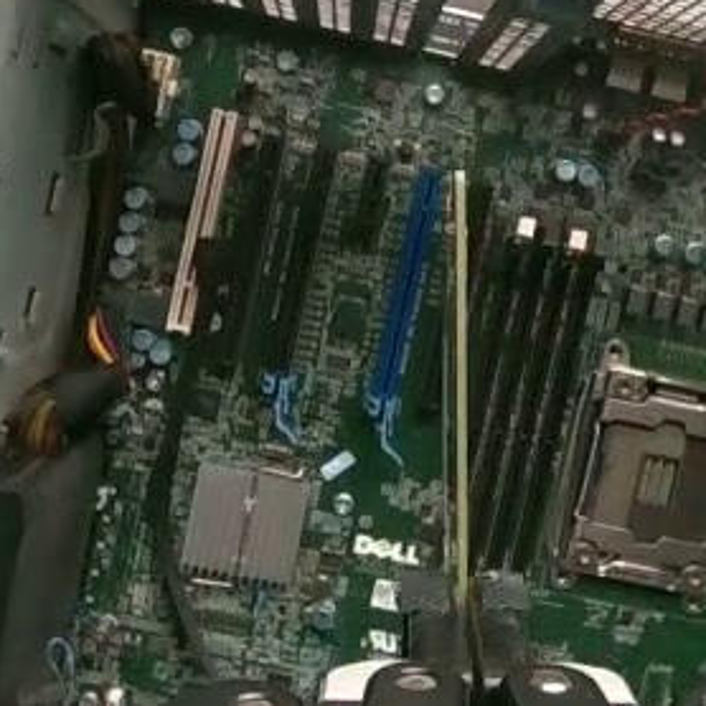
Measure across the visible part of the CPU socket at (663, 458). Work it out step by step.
Physical span ≈ 8.3 cm
Opposite edges: (633, 583), (682, 381)
Apparent span = √((682 - 633)² + (583 - 381)²) = 208 px
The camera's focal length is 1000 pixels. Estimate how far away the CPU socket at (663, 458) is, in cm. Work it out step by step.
Depth = focal length × physical span / apparent span = 1000 × 8.3 / 208 = 39.9 cm
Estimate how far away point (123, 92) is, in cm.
32.4
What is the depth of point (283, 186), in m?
0.386
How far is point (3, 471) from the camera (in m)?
0.287
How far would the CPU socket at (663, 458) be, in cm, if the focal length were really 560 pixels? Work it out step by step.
Depth = focal length × physical span / apparent span = 560 × 8.3 / 208 = 22.3 cm
